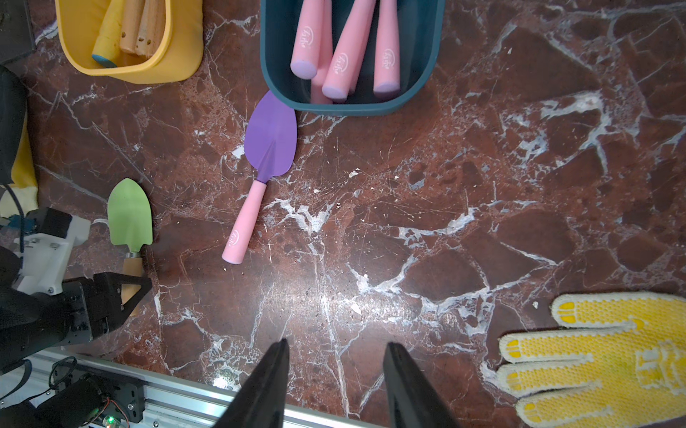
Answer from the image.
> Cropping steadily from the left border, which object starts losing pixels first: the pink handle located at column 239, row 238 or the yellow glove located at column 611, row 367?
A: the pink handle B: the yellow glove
A
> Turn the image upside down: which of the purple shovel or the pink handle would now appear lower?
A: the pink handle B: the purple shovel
B
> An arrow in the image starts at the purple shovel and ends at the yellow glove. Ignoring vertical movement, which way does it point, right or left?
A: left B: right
B
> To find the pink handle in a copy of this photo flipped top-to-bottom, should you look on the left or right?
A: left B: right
A
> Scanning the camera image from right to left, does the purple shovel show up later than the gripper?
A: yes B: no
A
